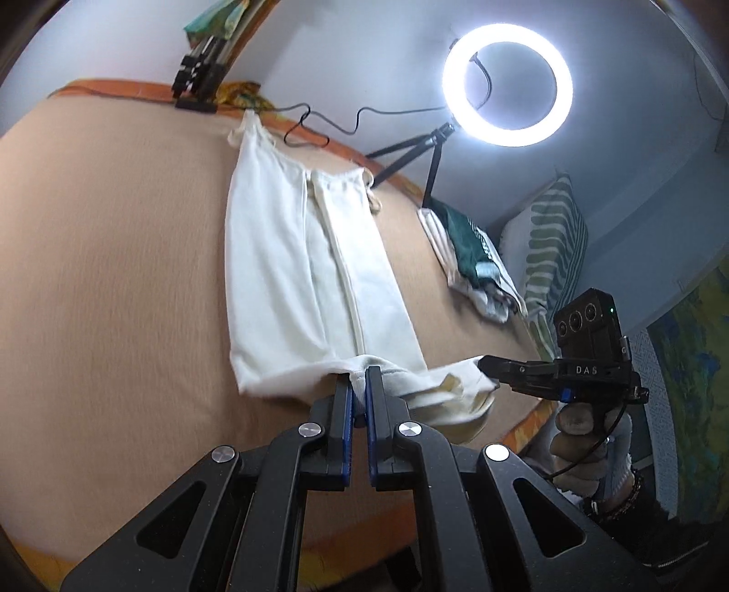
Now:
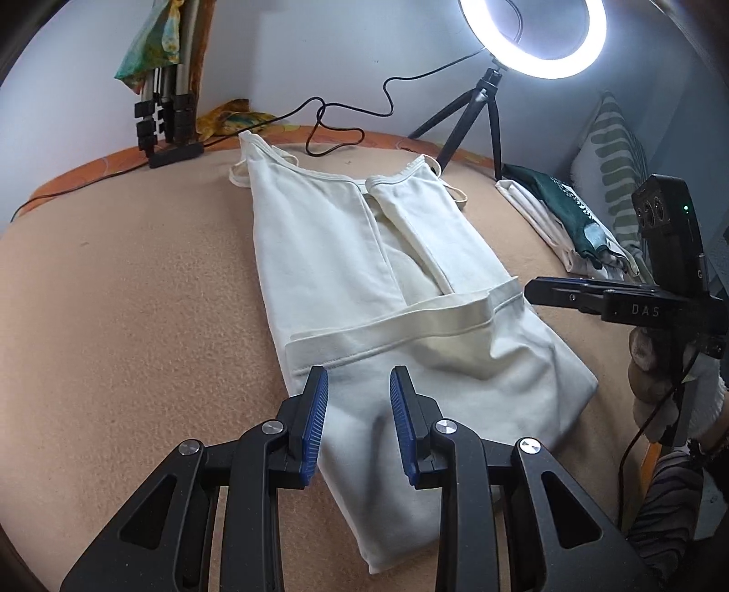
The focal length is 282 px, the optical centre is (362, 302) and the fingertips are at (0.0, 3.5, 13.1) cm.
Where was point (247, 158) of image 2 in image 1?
[245, 129]
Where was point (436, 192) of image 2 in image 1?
[358, 194]
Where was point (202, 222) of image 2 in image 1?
[197, 161]
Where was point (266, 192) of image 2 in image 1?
[249, 156]
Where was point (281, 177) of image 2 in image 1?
[261, 150]
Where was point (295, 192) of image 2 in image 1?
[266, 162]
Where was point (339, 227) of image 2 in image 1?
[284, 193]
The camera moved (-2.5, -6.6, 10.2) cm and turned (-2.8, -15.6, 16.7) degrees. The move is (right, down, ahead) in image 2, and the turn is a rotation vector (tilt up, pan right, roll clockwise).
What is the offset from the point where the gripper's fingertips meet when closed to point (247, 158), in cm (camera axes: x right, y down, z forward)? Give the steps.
Match in image 1: (245, 129)
Lens distortion: too large to triangulate
Depth ~ 22.1 cm
Right of the camera ~ -10.6 cm
Down from the camera ~ -13.3 cm
Offset = (right, down, depth) - fingertips = (-10.6, -13.3, 22.1) - (0.0, 3.5, 13.1) = (-10.6, -16.8, 9.0) cm
Between the fingers? no
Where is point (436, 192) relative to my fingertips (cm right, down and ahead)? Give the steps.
Match in image 1: (358, 194)
Lens distortion: too large to triangulate
Depth ~ 27.4 cm
Right of the camera ~ 7.9 cm
Down from the camera ~ -11.6 cm
Offset = (right, down, depth) - fingertips = (7.9, -11.6, 27.4) - (0.0, 3.5, 13.1) = (7.9, -15.1, 14.3) cm
Between the fingers? no
